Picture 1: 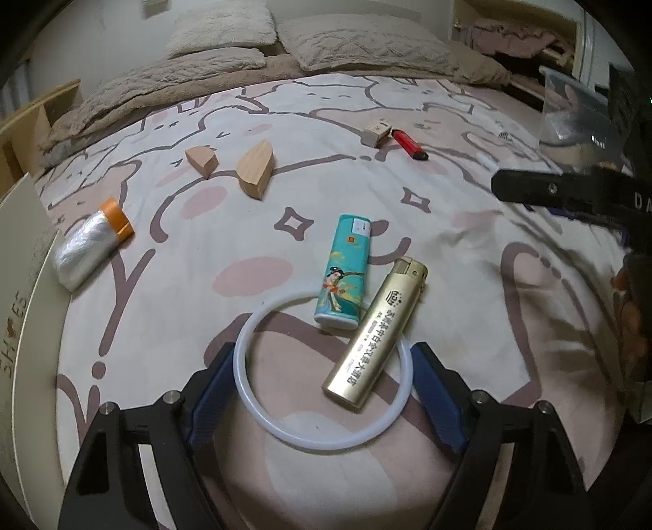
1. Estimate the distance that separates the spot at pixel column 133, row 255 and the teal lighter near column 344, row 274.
0.169 m
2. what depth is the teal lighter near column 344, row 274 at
0.130 m
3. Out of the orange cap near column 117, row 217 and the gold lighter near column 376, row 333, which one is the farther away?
the orange cap
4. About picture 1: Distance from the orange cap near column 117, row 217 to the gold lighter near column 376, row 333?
0.216 m
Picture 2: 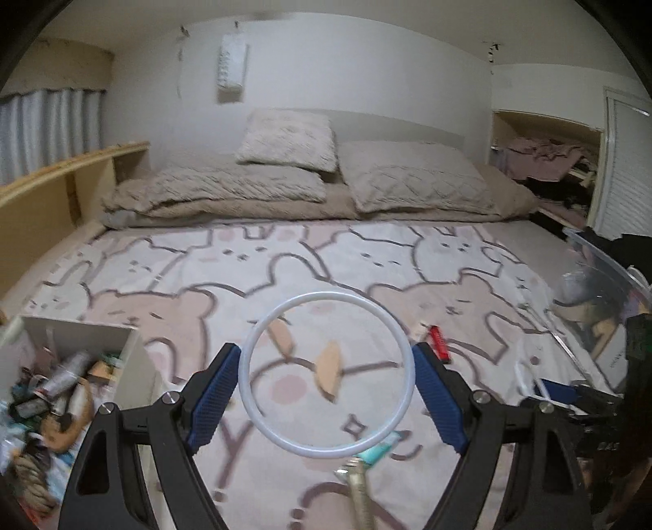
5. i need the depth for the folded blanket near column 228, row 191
0.738 m
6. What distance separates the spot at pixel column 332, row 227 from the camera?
0.715 m
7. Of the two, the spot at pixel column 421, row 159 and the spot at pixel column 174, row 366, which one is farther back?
the spot at pixel column 421, row 159
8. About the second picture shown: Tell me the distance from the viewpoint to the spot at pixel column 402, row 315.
0.416 m
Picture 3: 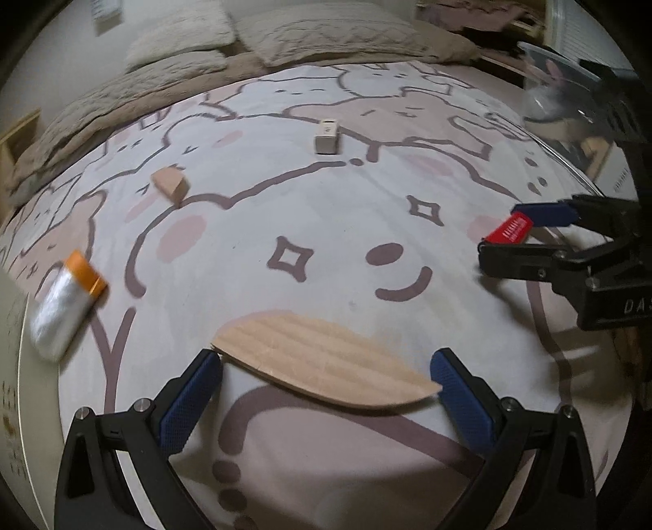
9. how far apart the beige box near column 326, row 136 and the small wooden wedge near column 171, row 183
0.151 m
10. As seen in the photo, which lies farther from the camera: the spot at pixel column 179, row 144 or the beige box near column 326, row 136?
the spot at pixel column 179, row 144
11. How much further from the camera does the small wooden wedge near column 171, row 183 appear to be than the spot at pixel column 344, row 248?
0.045 m
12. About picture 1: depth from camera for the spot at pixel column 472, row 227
0.165 m
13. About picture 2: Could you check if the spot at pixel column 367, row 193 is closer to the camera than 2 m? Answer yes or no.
yes
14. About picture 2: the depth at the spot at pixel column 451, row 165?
0.921 m
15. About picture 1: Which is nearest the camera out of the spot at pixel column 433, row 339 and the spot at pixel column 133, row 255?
the spot at pixel column 433, row 339
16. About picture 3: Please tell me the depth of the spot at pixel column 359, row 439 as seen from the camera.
0.088 m
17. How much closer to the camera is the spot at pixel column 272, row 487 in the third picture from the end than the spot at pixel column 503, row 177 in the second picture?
0.945 m
